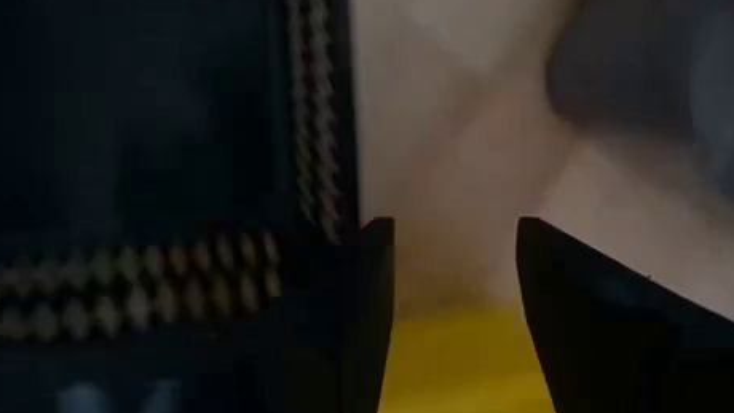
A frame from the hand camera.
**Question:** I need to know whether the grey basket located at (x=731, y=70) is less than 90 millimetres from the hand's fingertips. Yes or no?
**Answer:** No

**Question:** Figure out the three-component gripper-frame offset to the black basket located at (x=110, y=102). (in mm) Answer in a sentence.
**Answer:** Relative to the gripper's fingertips, the black basket located at (x=110, y=102) is positioned 103 millimetres left, 17 millimetres up and 55 millimetres forward.

